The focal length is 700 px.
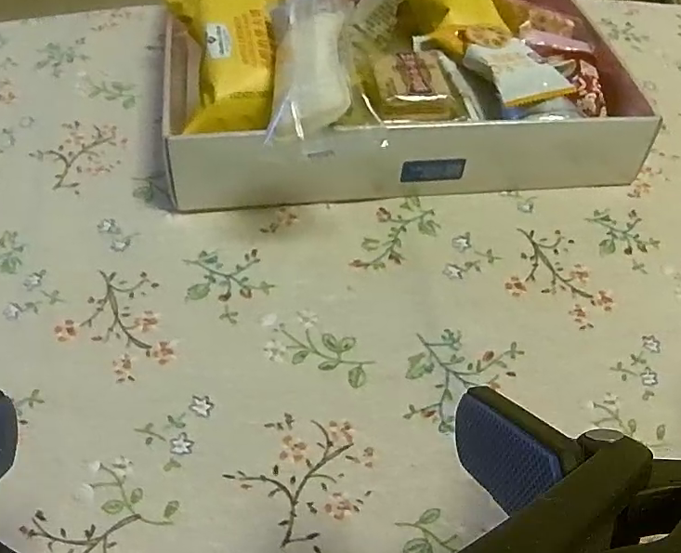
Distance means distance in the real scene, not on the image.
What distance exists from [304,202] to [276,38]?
8.2 centimetres

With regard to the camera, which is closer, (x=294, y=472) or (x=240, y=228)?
(x=294, y=472)

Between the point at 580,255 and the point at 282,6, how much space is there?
19.4 cm

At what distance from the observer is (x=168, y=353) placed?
0.939ft

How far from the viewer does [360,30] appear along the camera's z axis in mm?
350

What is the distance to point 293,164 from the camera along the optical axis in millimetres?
319

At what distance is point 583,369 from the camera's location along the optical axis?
29.1cm

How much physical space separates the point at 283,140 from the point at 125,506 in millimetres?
163

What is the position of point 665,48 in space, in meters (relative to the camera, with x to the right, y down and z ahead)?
(0.253, -0.166, 0.468)

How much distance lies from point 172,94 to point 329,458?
7.40 inches

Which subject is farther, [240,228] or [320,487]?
[240,228]

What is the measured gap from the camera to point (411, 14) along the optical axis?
40.1cm

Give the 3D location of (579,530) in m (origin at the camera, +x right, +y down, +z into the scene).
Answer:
(0.030, 0.031, 0.078)

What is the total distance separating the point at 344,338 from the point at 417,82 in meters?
0.128

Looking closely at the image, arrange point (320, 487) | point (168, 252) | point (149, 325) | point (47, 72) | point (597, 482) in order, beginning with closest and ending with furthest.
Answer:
1. point (597, 482)
2. point (320, 487)
3. point (149, 325)
4. point (168, 252)
5. point (47, 72)

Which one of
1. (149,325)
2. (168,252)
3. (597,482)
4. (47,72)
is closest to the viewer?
(597,482)

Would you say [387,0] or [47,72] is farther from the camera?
[47,72]

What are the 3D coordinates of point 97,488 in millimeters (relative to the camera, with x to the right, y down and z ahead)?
(-91, 83, 246)

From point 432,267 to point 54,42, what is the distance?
0.982 feet

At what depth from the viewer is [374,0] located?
13.45 inches

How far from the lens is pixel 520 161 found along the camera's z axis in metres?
0.337

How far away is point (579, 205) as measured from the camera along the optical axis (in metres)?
0.352

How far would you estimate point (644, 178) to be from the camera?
1.223 ft
